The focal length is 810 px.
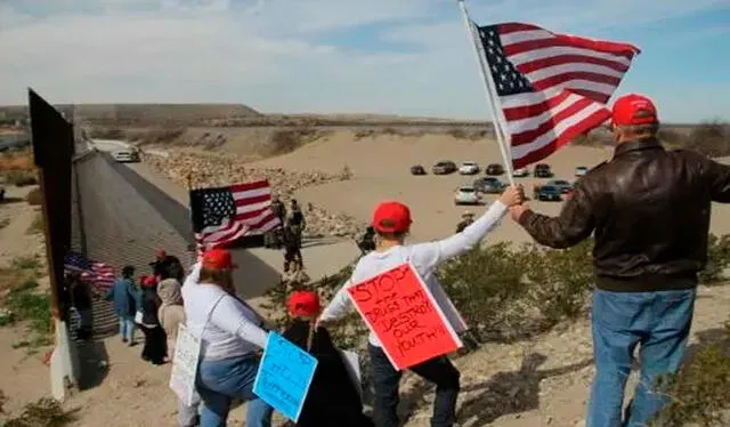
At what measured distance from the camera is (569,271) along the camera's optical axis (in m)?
8.34

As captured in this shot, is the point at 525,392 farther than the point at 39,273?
No

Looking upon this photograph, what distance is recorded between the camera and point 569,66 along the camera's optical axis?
550 cm

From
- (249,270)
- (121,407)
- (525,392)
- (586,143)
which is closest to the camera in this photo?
(525,392)

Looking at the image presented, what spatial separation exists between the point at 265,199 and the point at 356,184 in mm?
41513

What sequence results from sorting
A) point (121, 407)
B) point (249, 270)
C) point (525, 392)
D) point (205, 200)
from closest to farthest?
point (525, 392)
point (121, 407)
point (205, 200)
point (249, 270)

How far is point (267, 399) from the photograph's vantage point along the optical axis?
476 centimetres

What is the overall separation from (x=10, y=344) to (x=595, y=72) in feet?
39.1

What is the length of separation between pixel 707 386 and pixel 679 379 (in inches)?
6.1

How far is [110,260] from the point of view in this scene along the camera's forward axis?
17984 millimetres

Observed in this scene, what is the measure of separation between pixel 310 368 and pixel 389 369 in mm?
506

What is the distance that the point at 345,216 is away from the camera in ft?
118

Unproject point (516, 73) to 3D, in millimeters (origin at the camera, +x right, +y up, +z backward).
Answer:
(1001, 925, -5336)

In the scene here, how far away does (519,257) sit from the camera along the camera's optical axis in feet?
29.6

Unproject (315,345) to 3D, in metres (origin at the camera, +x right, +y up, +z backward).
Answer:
(-0.29, -0.78, -4.77)

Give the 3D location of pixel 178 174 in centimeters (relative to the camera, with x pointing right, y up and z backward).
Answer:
(-1477, 312, -6381)

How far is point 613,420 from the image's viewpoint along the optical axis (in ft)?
13.1

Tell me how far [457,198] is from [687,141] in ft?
142

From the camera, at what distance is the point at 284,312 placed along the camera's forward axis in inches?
433

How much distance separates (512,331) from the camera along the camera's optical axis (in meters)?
8.15

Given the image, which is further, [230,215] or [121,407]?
[230,215]

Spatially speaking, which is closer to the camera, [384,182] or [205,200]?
[205,200]

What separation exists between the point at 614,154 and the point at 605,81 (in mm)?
1985
